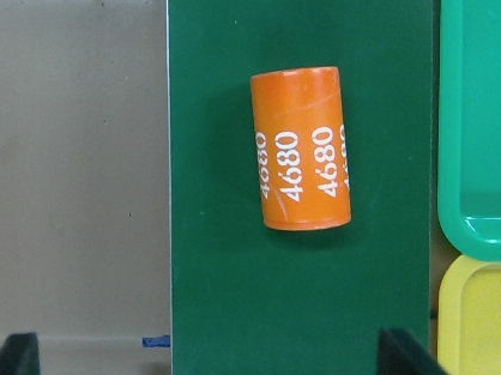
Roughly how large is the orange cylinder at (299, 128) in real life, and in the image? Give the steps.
Physical size ≈ 8.3 cm
Endpoints: (294, 70), (308, 228)
Apparent size = √((308 − 294)² + (228 − 70)²) = 159 px
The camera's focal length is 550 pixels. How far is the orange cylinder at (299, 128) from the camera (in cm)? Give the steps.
Depth = focal length × physical size ÷ apparent size = 550 × 8.3 ÷ 159 = 28.7 cm
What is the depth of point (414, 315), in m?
0.320
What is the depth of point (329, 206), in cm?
29.1
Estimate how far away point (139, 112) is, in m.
0.386
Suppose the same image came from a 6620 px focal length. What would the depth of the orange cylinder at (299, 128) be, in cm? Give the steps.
Depth = focal length × physical size ÷ apparent size = 6620 × 8.3 ÷ 159 = 345.6 cm
